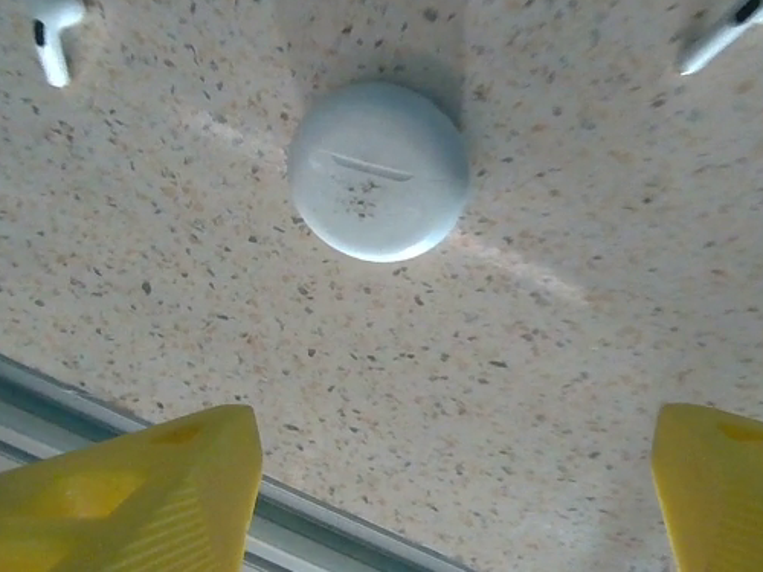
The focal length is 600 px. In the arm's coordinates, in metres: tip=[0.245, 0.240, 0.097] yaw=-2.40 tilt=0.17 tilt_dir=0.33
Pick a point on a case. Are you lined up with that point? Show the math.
Case: pixel (379, 171)
Where the gripper would land: (500, 216)
Error right in the picture: about -0.029 m
Error up in the picture: about 0.020 m
Picture right, in the arm's axes = (cos(yaw), sin(yaw)) = (cos(-2.40), sin(-2.40)) = (-0.737, -0.675)
Picture up, in the arm's axes = (-sin(yaw), cos(yaw)) = (0.675, -0.737)
Move = error right * picture right + error up * picture up = -0.029 * (-0.737, -0.675) + 0.020 * (0.675, -0.737) = (0.035, 0.005) m
New position = tip + move = (0.245, 0.240) + (0.035, 0.005) = (0.280, 0.245) m
Length of the move = sqrt(0.035^2 + 0.005^2) = 0.035 m
Lined up (within 0.02 m)? 0.035 >= 0.02, so no
